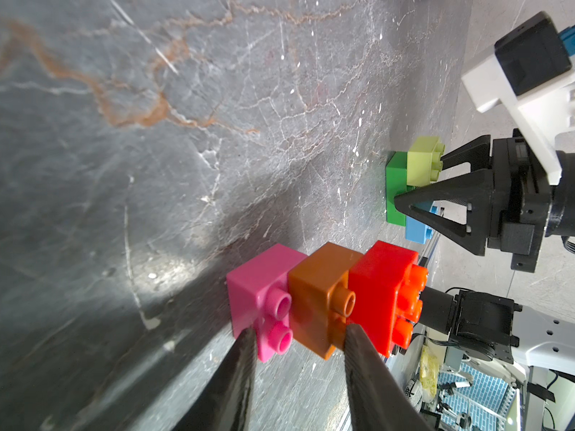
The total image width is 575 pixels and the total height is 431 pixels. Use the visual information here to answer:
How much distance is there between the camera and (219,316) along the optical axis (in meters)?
0.10

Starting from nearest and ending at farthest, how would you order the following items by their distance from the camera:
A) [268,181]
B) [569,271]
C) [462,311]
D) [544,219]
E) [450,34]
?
1. [268,181]
2. [544,219]
3. [450,34]
4. [462,311]
5. [569,271]

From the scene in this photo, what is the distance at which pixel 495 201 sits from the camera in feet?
0.54

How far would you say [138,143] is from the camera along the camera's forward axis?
6.7cm

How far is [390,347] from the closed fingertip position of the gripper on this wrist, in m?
0.04

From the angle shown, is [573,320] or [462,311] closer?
[462,311]

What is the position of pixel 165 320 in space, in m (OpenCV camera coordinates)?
(-0.040, 0.032, 0.084)

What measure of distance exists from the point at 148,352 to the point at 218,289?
28mm

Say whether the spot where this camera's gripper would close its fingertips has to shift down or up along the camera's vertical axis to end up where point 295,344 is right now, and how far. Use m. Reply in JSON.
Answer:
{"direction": "down", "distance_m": 0.028}

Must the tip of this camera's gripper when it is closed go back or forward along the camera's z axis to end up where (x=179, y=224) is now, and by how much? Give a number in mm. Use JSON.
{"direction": "back", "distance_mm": 17}

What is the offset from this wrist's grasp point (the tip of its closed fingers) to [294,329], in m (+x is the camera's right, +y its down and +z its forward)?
(-0.002, -0.002, 0.007)

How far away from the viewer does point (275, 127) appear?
10.3cm

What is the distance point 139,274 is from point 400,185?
0.21 metres

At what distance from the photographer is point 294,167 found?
4.68 inches

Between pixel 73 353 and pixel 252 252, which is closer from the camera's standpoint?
pixel 73 353

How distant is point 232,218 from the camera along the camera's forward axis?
0.10 metres

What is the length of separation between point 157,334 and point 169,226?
0.03 metres

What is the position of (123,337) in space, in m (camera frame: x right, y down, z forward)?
(-0.048, 0.033, 0.075)

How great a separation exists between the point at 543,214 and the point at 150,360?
0.733 feet

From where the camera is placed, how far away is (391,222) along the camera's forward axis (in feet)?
0.83

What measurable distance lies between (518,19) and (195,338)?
28.64 inches

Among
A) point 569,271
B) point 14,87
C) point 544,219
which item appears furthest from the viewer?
point 569,271

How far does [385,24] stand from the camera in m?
0.16

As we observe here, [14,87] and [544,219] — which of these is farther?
[544,219]

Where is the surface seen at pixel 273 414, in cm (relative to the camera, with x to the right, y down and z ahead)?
(-0.8, 11.2, 15.1)

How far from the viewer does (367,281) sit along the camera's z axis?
93 mm

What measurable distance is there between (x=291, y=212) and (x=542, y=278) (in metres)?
0.78
